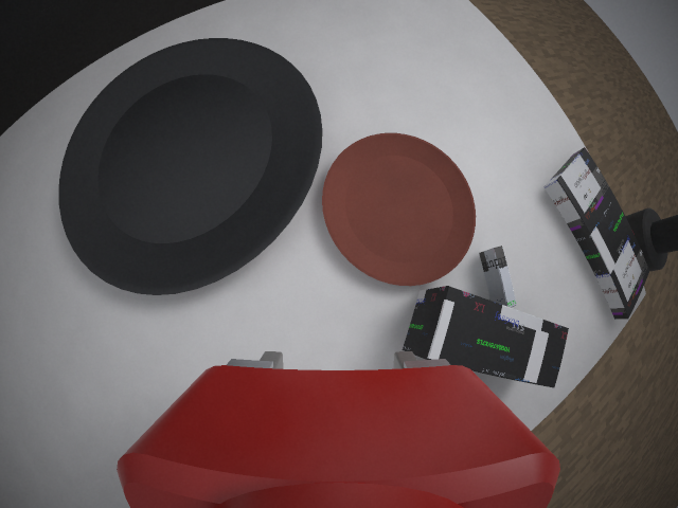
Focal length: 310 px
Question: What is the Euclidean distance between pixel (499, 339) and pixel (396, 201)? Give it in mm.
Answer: 132

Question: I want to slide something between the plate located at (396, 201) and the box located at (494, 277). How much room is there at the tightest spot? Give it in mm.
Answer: 14

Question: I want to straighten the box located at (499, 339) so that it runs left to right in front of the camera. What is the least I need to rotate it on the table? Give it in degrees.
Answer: 18

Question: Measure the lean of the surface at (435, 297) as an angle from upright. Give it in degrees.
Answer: 0

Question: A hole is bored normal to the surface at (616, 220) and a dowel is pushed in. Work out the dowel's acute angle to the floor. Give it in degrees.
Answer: 90

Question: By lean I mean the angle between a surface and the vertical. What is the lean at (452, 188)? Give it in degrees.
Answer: 69

